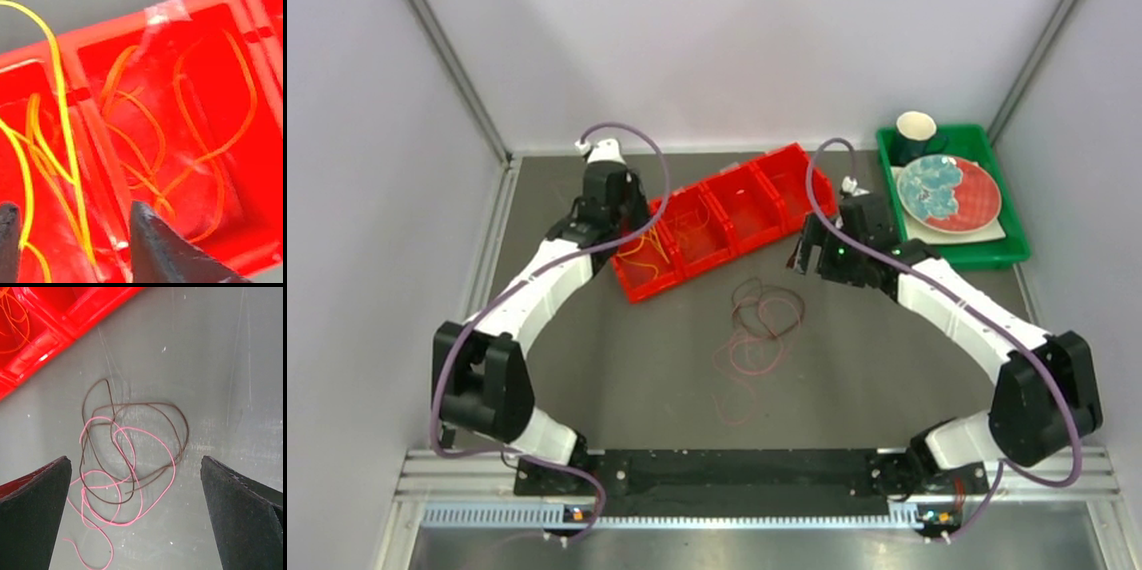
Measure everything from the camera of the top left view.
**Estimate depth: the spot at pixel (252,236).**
Approximately 0.334m.

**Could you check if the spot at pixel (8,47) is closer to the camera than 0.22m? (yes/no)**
No.

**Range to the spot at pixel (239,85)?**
I'd estimate 0.310m.

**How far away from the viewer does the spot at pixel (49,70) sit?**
It's 0.251m away.

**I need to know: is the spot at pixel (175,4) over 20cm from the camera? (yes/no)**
Yes.

